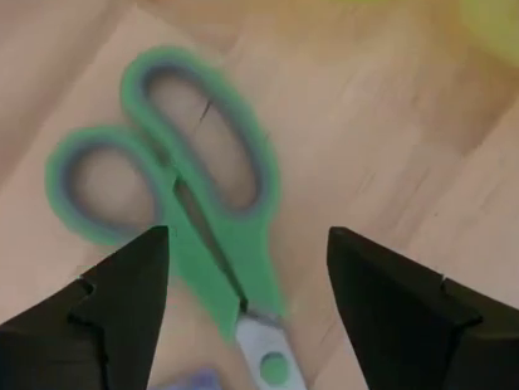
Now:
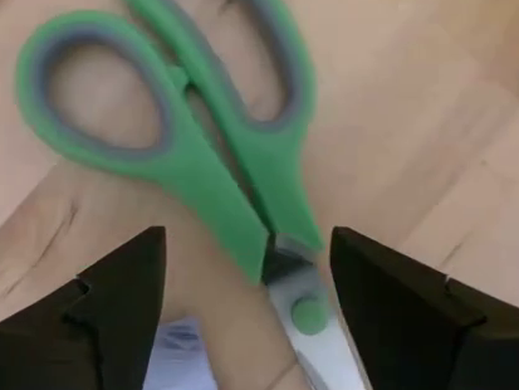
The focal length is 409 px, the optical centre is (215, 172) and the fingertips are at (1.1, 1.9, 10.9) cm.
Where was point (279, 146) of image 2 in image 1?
[253, 229]
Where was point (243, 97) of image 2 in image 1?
[222, 188]
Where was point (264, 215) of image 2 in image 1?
[238, 287]
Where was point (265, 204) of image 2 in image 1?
[239, 279]
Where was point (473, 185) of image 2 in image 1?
[430, 234]
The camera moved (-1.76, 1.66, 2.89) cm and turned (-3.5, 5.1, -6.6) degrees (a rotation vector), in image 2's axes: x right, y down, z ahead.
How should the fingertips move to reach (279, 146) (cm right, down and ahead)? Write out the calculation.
Match in image 1: (253, 229)
Lens distortion: small
Corrected for the turn = (253, 229) rotated by (3.5, -5.1, 6.6) degrees = (211, 205)
Shift in x = 211 - 279 = -68 px
Pixels from centre = 211 - 215 = -4 px
Depth = (focal length * move right - pixels from centre * move ahead) / shift = (409 * (-1.76) - (-4) * 2.89) / (-68) = (-719.84 - (-11.56)) / (-68) = -708.28 / (-68) = 10.4 cm
Right of the camera = (x - centre x) * depth / focal length = (279 - 215) * 10.4 / 409 = 1.6 cm
Down from the camera = (y - centre y) * depth / focal length = (146 - 172) * 10.4 / 409 = -0.7 cm
From the fingertips = (right, down, depth) - fingertips = (1.6, -0.7, 10.4) - (1.1, 1.9, 10.9) = (0.5, -2.6, -0.5) cm
Between the fingers? no
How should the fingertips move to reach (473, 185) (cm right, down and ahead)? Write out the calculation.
Match in image 1: (430, 234)
Lens distortion: small
Corrected for the turn = (430, 234) rotated by (3.5, -5.1, 6.6) degrees = (377, 228)
Shift in x = 377 - 473 = -96 px
Pixels from centre = 377 - 215 = 162 px
Depth = (focal length * move right - pixels from centre * move ahead) / shift = (409 * (-1.76) - 162 * 2.89) / (-96) = (-719.84 - 468.18) / (-96) = -1188.02 / (-96) = 12.4 cm
Right of the camera = (x - centre x) * depth / focal length = (473 - 215) * 12.4 / 409 = 7.8 cm
Down from the camera = (y - centre y) * depth / focal length = (185 - 172) * 12.4 / 409 = 0.4 cm
From the fingertips = (right, down, depth) - fingertips = (7.8, 0.4, 12.4) - (1.1, 1.9, 10.9) = (6.7, -1.5, 1.5) cm
Between the fingers? no
